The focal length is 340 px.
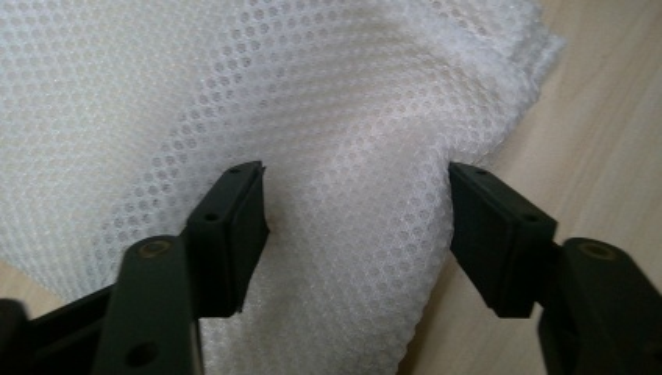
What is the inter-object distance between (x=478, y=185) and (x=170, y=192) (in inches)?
3.57

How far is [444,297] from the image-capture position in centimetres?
11.4

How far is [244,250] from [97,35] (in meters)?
0.10

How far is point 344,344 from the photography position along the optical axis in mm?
97

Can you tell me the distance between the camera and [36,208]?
111 millimetres

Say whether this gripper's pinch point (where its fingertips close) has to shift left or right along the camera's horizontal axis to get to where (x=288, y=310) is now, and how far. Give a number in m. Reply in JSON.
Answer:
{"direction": "left", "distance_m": 0.023}

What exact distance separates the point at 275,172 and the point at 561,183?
97 mm

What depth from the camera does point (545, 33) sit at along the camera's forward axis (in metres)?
0.11

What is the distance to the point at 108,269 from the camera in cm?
10.6

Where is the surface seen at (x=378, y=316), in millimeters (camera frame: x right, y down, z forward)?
(13, 36, 95)

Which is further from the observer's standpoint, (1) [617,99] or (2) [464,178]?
(1) [617,99]

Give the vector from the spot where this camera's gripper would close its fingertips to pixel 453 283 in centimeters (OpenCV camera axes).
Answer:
(3.1, 3.0, 0.2)

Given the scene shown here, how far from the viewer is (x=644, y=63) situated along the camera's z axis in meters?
0.12

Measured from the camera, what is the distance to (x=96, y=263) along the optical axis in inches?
4.22

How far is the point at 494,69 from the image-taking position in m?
0.10

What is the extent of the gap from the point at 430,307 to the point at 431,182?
4.5 cm

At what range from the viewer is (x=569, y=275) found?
0.205ft

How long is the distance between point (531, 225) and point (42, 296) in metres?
0.14

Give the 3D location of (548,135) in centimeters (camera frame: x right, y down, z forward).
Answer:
(7.6, -1.8, 11.7)

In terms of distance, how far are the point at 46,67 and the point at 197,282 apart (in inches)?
3.92

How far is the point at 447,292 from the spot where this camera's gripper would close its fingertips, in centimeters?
4.4

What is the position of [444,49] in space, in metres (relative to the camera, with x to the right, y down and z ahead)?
(0.033, -0.040, 0.098)

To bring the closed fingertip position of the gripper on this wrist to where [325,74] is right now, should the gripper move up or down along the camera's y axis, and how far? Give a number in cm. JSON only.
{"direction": "up", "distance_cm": 3.7}

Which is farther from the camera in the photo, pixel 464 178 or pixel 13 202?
pixel 13 202
